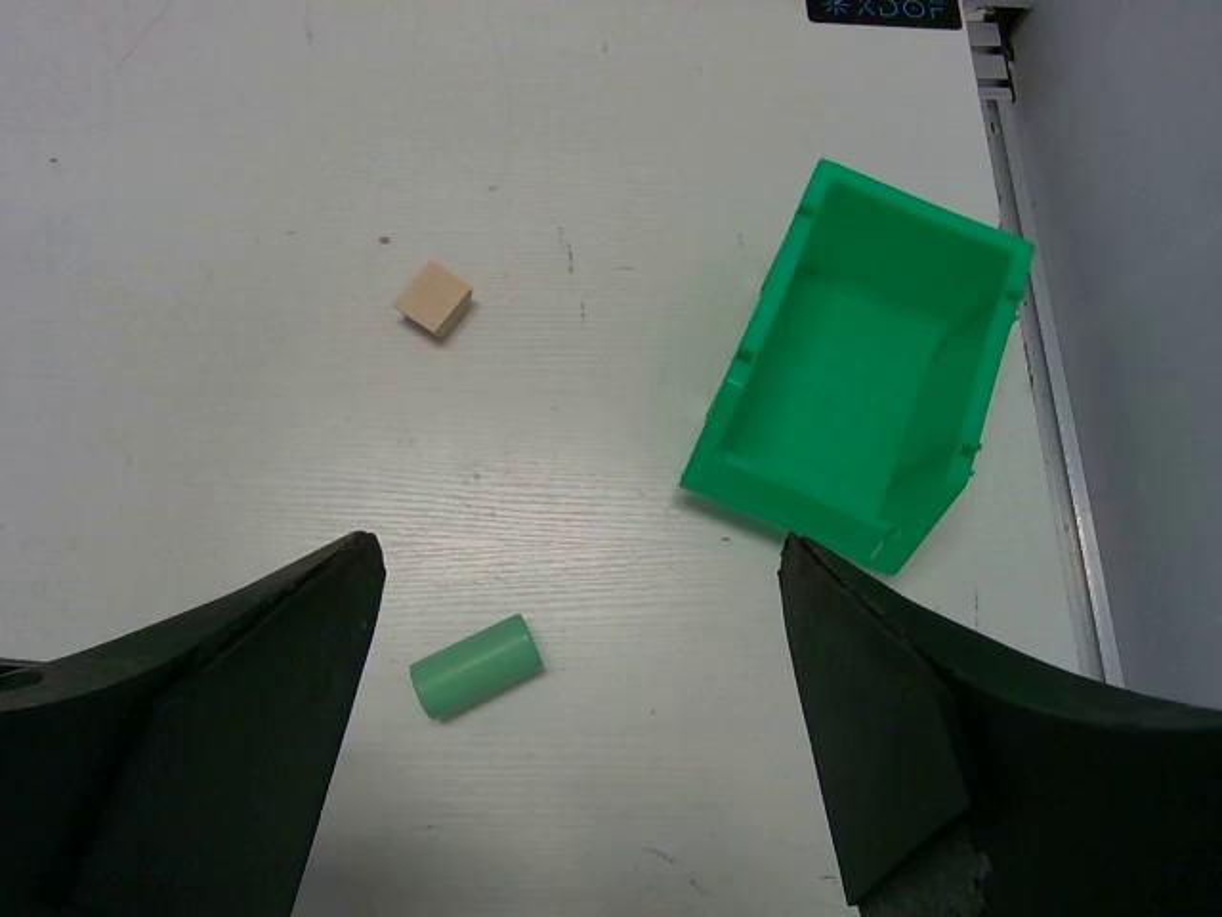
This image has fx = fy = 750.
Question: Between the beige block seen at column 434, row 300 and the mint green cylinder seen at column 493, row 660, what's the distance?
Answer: About 7.9 in, straight-line.

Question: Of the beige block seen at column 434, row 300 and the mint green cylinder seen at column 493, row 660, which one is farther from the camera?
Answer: The beige block is further.

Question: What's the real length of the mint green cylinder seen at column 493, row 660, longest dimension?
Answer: It's 2.3 in long.

